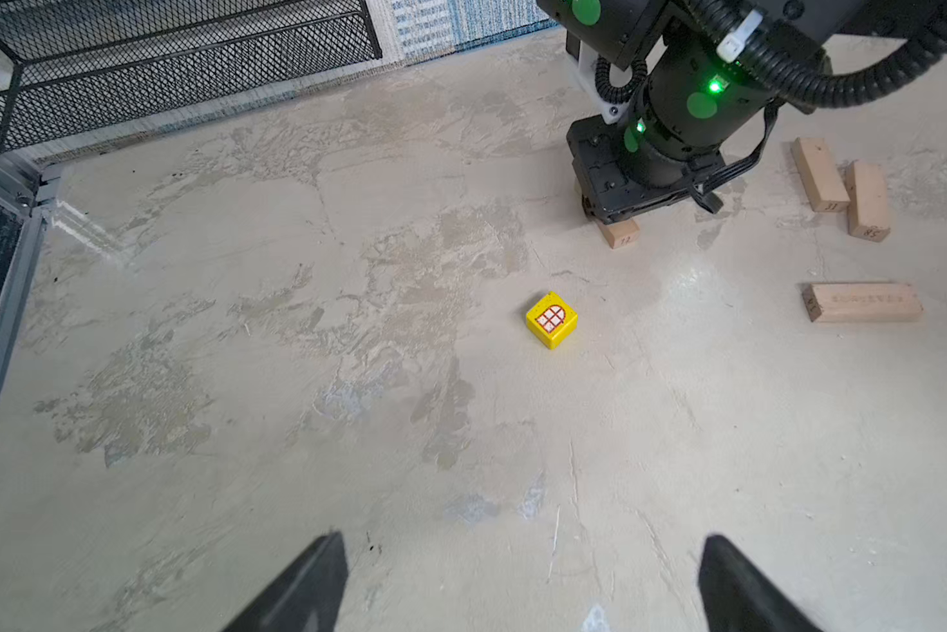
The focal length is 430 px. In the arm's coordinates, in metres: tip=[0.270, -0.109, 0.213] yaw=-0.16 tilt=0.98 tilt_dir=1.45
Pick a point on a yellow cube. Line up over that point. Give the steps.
Yellow cube: at (551, 319)
Going straight down, the gripper lands at: (537, 527)
Gap right in the image: about 0.013 m
Gap up in the image: about 0.127 m
Image right, in the arm's axes = (cos(yaw), sin(yaw)) = (cos(-0.16), sin(-0.16)) = (0.987, -0.159)
Image up, in the arm's axes = (-sin(yaw), cos(yaw)) = (0.159, 0.987)
Move = gap right * image right + gap up * image up = 0.013 * (0.987, -0.159) + 0.127 * (0.159, 0.987) = (0.033, 0.123) m
Goal = tip + move = (0.270, -0.109) + (0.033, 0.123) = (0.303, 0.014) m
Distance to move = sqrt(0.033^2 + 0.123^2) = 0.127 m
Lined up before the move (within 0.02 m)? 0.127 >= 0.02, so no
